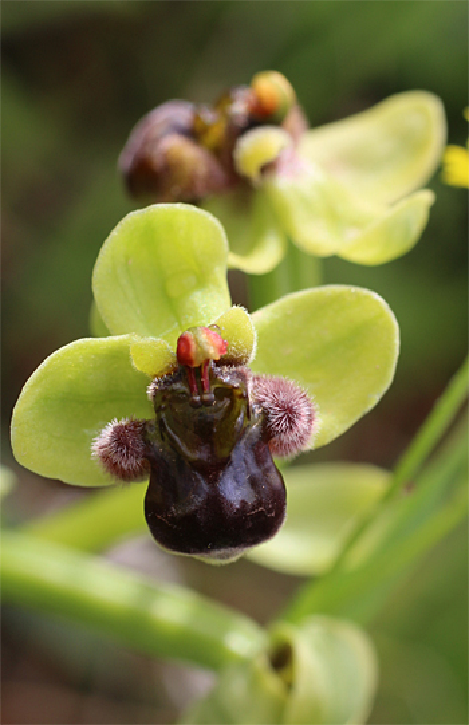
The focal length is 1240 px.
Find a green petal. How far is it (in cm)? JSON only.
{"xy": [331, 350], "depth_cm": 6.9}
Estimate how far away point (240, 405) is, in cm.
6.4
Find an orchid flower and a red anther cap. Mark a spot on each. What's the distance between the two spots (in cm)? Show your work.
Orchid flower: at (200, 383), depth ≈ 6.4 cm
Red anther cap: at (200, 346), depth ≈ 6.2 cm
Offset across the image ≈ 0.2 cm
Depth offset = 6.4 - 6.2 = 0.2 cm
Total distance = √(offset across the image² + depth offset²) = √(0.2² + 0.2²) = 0.3 cm
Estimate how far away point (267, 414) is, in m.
0.065
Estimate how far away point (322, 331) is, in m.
0.069
